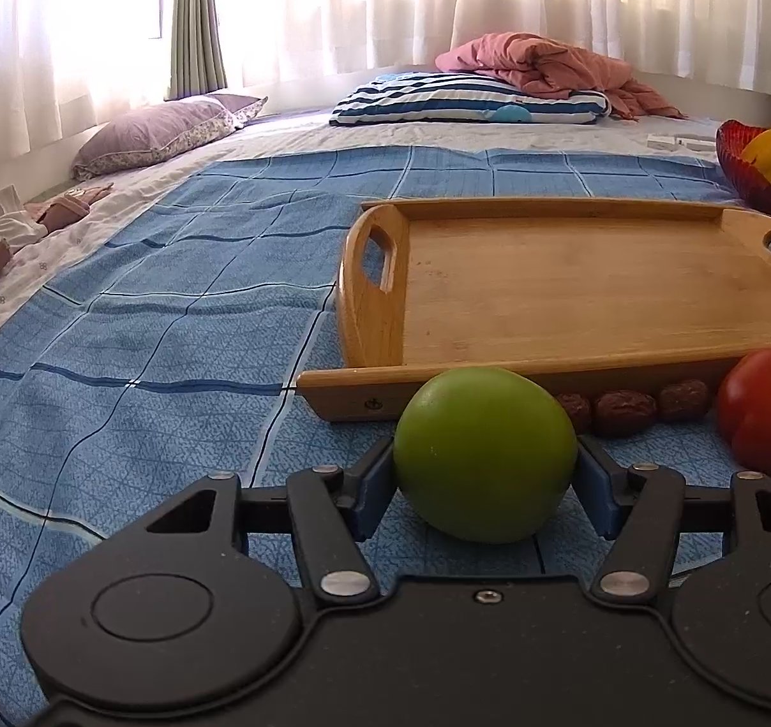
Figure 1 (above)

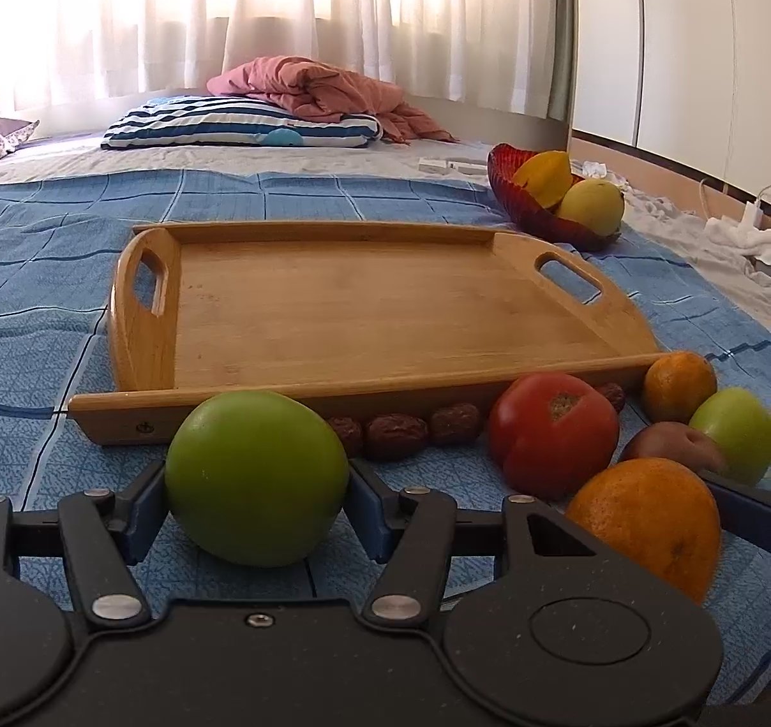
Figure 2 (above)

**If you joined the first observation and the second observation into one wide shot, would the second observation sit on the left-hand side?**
No

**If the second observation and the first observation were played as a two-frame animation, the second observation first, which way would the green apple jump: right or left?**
Right

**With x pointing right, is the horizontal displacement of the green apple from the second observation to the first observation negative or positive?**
Positive

